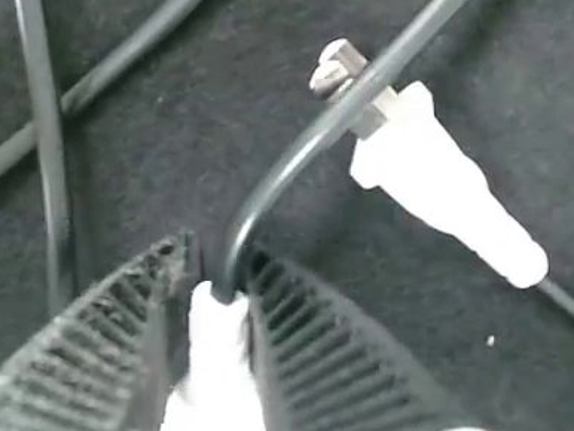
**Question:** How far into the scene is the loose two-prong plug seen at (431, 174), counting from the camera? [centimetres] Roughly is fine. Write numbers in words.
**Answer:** Twelve centimetres.

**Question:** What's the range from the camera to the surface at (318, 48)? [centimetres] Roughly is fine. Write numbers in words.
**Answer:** Twelve centimetres.

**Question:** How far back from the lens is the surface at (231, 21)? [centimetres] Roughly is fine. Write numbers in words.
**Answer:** Twelve centimetres.

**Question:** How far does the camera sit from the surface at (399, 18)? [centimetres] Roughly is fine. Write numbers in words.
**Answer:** Twelve centimetres.

